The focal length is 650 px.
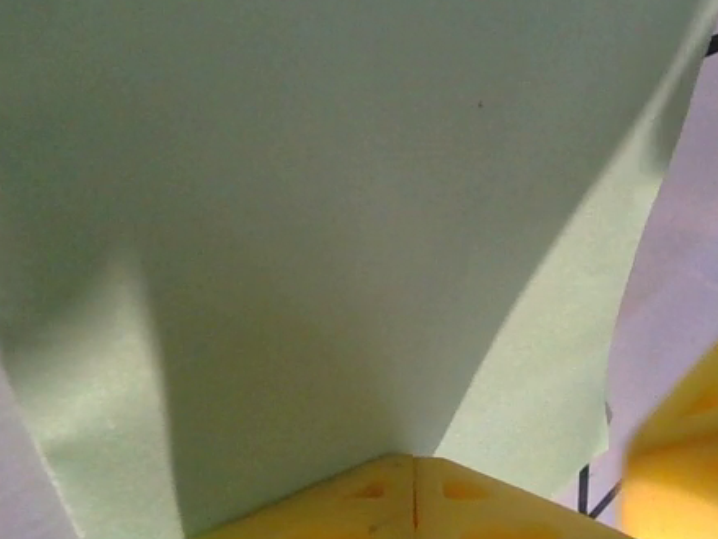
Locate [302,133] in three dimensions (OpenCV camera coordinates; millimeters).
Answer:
(-6, -14, 67)

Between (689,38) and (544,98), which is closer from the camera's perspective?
(544,98)

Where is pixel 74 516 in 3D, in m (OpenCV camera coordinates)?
(-0.027, 0.024, 0.064)

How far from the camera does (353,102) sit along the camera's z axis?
0.07 m

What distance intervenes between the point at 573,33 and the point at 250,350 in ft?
0.22

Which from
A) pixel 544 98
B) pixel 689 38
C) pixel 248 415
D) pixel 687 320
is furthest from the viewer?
pixel 687 320

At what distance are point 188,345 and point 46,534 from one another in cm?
2.2

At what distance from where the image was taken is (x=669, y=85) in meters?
0.12

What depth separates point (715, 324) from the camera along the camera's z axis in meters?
0.17

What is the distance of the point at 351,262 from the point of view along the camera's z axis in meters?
0.08

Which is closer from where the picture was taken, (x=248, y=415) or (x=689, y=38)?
(x=248, y=415)

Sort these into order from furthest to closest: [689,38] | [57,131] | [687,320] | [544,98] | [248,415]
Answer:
[687,320]
[689,38]
[544,98]
[248,415]
[57,131]

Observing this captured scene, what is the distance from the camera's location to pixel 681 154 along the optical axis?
0.13 metres

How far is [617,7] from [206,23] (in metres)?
0.07

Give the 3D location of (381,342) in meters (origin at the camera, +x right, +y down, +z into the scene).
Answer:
(0.003, 0.009, 0.083)

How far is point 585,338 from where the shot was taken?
12.1cm

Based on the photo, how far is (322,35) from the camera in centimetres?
6.6

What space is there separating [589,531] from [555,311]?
0.05 meters

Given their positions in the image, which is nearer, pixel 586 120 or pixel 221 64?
pixel 221 64

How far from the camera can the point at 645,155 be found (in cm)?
11.8

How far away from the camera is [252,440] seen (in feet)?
0.24

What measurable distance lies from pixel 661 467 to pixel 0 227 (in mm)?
83
